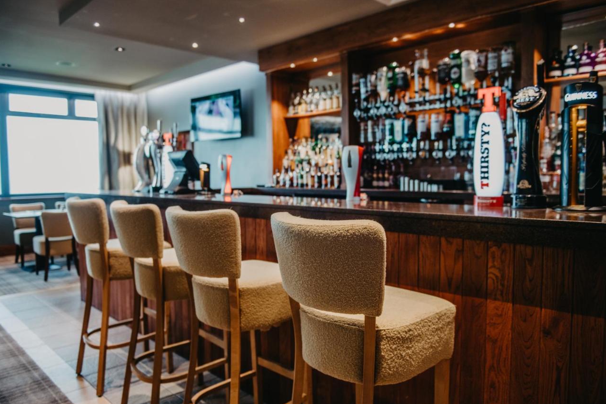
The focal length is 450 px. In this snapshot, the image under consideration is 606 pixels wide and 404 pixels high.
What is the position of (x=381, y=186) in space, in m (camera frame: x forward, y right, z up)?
(4.66, 0.81, 0.16)

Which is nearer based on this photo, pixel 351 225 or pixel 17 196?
pixel 351 225

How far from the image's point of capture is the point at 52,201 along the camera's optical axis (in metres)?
7.93

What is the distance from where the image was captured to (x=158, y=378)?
2036 millimetres

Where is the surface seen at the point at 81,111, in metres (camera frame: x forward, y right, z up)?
(8.37, -4.11, 1.68)

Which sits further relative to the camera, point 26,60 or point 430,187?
point 26,60

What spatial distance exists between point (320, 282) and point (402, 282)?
25.6 inches

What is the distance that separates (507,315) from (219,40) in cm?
421

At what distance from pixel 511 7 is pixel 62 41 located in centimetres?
502

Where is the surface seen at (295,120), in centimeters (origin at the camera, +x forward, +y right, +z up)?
(579, -9, 104)

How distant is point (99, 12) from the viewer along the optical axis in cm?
396

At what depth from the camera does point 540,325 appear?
1381mm

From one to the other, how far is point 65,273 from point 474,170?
548 cm

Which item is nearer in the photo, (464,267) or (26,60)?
(464,267)

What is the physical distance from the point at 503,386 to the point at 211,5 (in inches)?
138

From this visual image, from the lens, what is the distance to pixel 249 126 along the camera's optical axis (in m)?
6.43

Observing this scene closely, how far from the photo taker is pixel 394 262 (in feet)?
5.70

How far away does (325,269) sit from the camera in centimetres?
115

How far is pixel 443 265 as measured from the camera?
5.22 feet

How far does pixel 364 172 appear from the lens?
15.8 ft

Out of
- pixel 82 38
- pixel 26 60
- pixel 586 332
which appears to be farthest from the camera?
pixel 26 60

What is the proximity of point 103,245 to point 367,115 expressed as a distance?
9.91ft

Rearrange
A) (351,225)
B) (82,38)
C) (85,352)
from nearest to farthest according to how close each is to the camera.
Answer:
(351,225) < (85,352) < (82,38)
